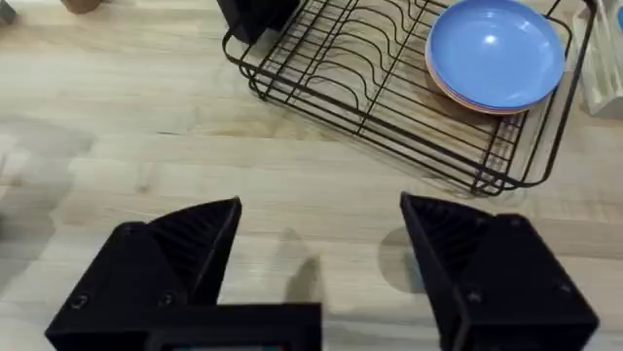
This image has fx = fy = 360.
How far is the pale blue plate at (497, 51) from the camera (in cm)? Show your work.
Physical span ≈ 18.1 cm
Edge pixels: (425, 57), (565, 57)
Apparent span = 565 − 425 = 140 px
Distance from the camera = focal length × physical span / apparent span = 360 × 18.1 / 140 = 46.5 cm
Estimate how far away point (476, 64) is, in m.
0.493
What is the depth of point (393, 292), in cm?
41.4
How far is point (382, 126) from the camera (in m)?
0.457
